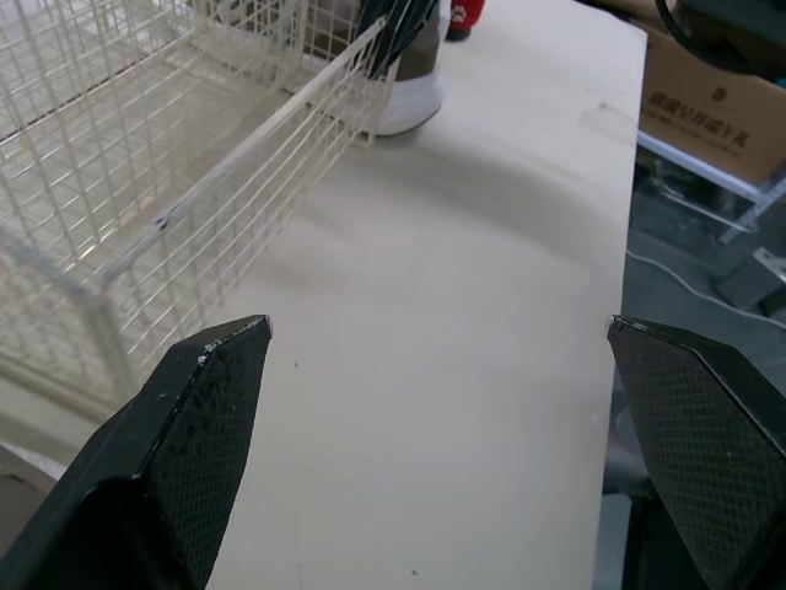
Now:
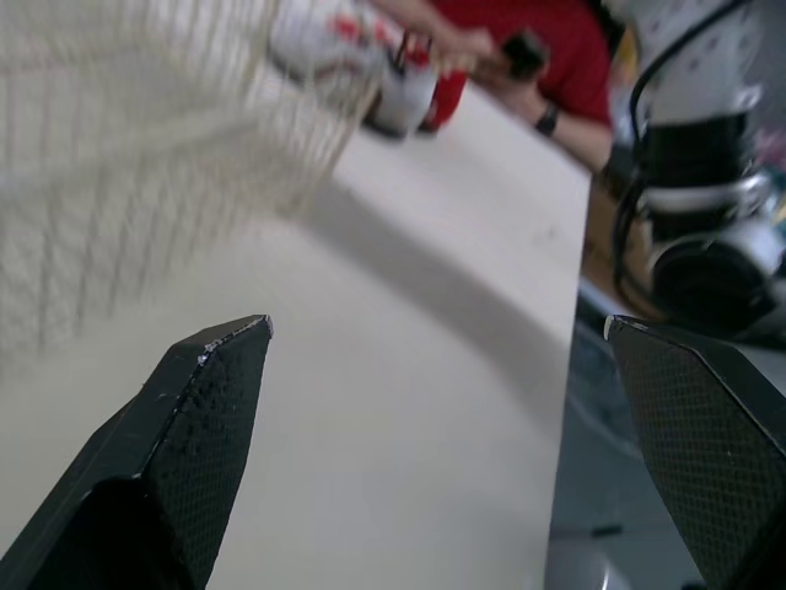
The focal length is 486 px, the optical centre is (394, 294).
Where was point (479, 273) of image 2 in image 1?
[522, 166]
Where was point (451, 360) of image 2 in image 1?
[503, 252]
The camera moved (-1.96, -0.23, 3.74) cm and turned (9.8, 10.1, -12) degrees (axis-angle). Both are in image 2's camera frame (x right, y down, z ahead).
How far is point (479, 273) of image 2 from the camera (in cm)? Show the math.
Same point in image 1: (522, 166)
Lens distortion: small
With the camera's turn undone = (522, 166) rotated by (-9.8, -10.1, 12) degrees = (446, 273)
Shift in x = 446 - 479 = -33 px
Pixels from centre = 446 - 394 = 52 px
Depth = (focal length * move right - pixels from centre * move ahead) / shift = (486 * (-1.96) - 52 * 3.74) / (-33) = (-952.56 - 194.48) / (-33) = -1147.04 / (-33) = 34.8 cm
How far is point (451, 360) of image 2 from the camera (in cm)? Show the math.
Same point in image 1: (503, 252)
Lens distortion: small
With the camera's turn undone = (503, 252) rotated by (-9.8, -10.1, 12) degrees = (414, 349)
Shift in x = 414 - 451 = -37 px
Pixels from centre = 414 - 394 = 20 px
Depth = (focal length * move right - pixels from centre * move ahead) / shift = (486 * (-1.96) - 20 * 3.74) / (-37) = (-952.56 - 74.8) / (-37) = -1027.36 / (-37) = 27.8 cm
